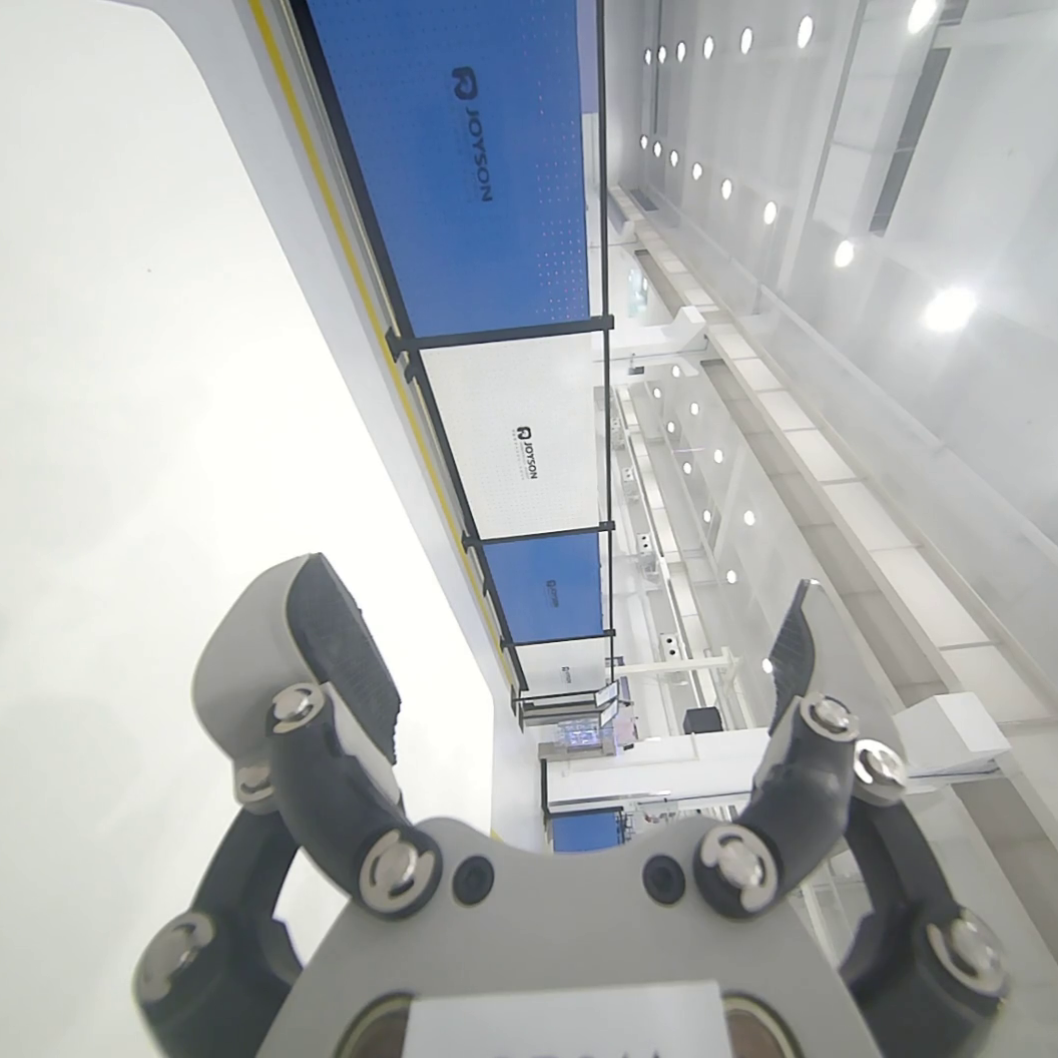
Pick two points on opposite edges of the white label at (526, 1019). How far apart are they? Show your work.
Real span ≈ 3.3 cm
Endpoints: (409, 1019), (723, 1019)
Span in the image = 723 - 409 = 314 px
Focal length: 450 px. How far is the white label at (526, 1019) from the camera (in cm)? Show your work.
Distance = focal length · real span / span in the image = 450 · 3.3 / 314 = 4.7 cm
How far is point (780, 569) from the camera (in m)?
4.682
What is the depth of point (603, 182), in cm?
187.8
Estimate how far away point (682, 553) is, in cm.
596.1
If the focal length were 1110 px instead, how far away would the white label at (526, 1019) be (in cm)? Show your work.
Distance = focal length · real span / span in the image = 1110 · 3.3 / 314 = 11.7 cm
